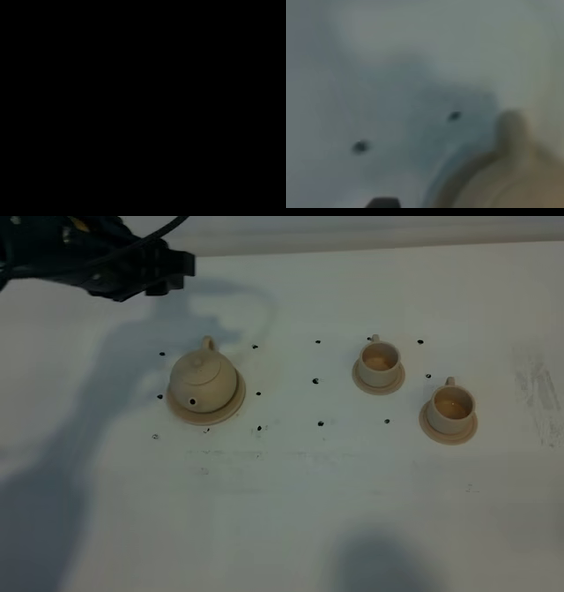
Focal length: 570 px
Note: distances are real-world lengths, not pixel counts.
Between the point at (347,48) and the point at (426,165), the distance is 8.4 centimetres.
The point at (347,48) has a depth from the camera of 34.5 centimetres.
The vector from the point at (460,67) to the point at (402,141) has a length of 5.7 centimetres.
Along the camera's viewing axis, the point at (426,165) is 33.2 centimetres out.
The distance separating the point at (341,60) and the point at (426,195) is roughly 9.4 centimetres.
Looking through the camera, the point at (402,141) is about 33.4 centimetres away.
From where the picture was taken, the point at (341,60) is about 34.3 centimetres away.
